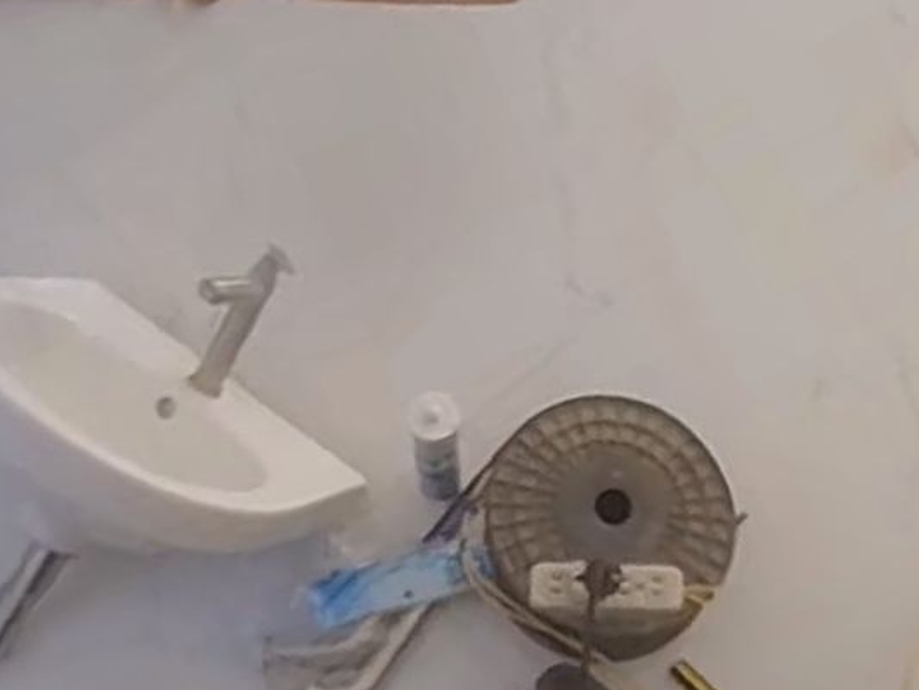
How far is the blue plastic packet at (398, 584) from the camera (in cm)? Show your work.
Opposite edges: (309, 608), (488, 558)
Actual span ≈ 18.8 cm
Span in pixels = √((488 - 309)² + (608 - 558)²) = 186 px
Focal length ≈ 1250 px
Distance = focal length × actual span / span in pixels = 1250 × 18.8 / 186 = 126.3 cm
